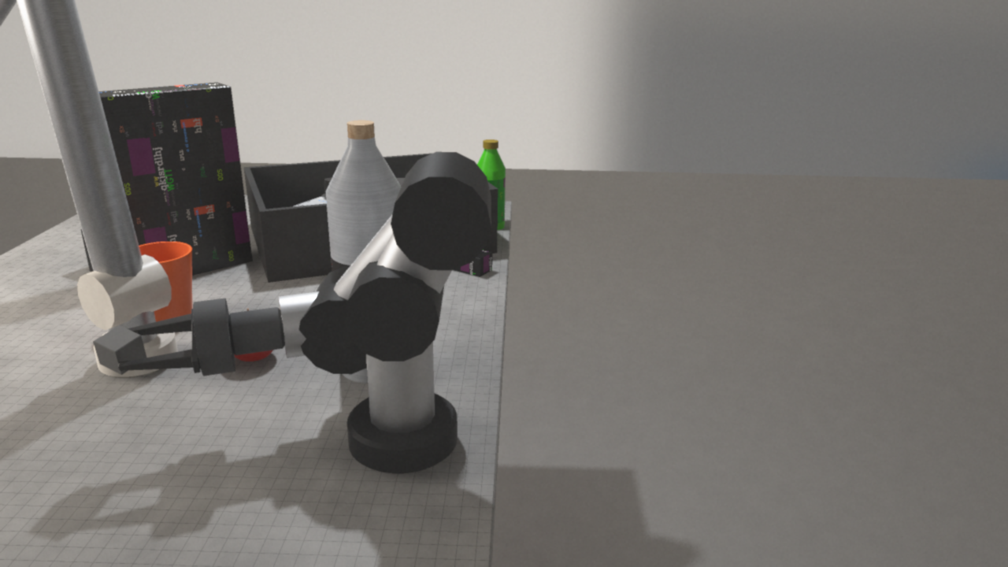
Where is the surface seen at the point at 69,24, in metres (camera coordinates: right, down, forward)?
(-0.470, -0.280, 0.799)

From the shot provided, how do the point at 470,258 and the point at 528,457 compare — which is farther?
the point at 528,457

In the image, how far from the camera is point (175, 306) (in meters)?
1.022

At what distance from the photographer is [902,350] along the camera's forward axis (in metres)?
3.034

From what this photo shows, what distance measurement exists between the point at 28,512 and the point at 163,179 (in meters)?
0.595

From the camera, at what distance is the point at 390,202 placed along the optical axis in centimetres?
83.7

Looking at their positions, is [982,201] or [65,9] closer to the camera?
[65,9]

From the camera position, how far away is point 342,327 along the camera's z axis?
2.524ft

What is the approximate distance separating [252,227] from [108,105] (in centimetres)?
38.4

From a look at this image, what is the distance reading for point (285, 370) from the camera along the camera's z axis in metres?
0.935

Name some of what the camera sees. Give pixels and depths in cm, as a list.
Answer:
- box (182, 169): 115.5 cm

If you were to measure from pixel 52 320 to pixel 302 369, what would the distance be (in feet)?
1.343

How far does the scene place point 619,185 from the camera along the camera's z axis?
17.513ft

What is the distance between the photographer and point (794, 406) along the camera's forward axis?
8.613 feet

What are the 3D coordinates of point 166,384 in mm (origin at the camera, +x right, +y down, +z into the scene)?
(-411, 123, 899)

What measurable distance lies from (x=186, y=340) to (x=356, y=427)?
14.93 inches

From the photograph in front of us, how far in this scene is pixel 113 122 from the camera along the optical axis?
107.1 cm

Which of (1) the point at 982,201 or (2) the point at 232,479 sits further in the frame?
(1) the point at 982,201
